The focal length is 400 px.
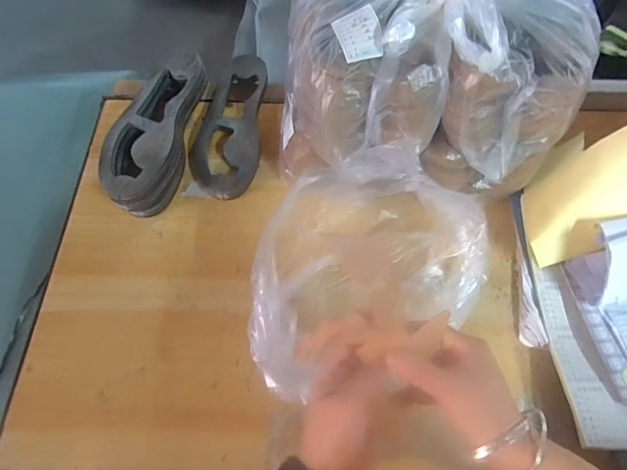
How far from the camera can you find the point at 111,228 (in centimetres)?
62.7

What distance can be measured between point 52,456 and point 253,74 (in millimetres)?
661

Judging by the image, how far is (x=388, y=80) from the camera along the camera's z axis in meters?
0.46

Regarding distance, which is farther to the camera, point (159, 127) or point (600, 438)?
point (159, 127)

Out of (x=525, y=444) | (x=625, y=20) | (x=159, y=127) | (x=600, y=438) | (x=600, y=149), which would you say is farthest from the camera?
(x=625, y=20)

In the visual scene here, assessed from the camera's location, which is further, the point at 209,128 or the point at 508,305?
the point at 209,128

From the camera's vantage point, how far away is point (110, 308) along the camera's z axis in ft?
1.87

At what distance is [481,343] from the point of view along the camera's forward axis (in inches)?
11.72

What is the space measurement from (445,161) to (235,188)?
1.058 ft

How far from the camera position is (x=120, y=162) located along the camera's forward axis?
62.1 centimetres

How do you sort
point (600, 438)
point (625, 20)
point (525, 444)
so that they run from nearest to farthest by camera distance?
1. point (525, 444)
2. point (600, 438)
3. point (625, 20)

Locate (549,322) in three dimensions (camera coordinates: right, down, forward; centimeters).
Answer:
(32.8, 12.2, 55.7)

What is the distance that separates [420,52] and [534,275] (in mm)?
357

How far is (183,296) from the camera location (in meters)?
0.59

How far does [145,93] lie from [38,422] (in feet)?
1.64

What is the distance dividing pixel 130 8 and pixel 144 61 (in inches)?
9.73

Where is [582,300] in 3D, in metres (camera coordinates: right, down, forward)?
(0.369, 0.089, 0.549)

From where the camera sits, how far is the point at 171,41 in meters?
2.05

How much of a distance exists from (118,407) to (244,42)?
1.22 metres

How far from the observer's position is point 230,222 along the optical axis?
63.0cm

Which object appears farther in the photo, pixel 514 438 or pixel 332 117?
pixel 332 117

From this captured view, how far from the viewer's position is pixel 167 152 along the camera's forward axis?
0.60 m

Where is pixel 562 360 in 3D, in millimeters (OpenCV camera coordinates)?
(328, 165, 528)
